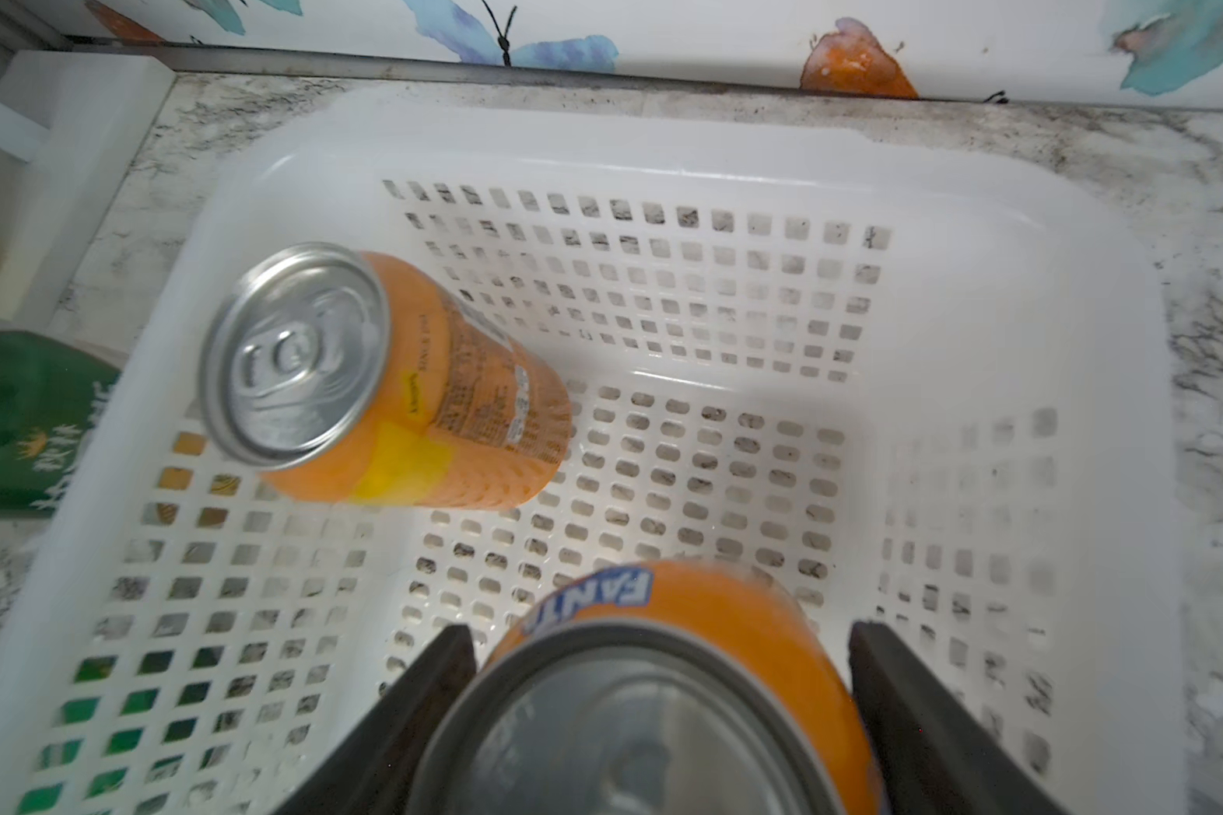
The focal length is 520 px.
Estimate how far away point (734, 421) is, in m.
0.216
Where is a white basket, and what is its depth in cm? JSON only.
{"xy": [852, 335], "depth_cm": 17.3}
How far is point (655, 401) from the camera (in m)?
0.225
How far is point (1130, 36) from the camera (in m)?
0.209
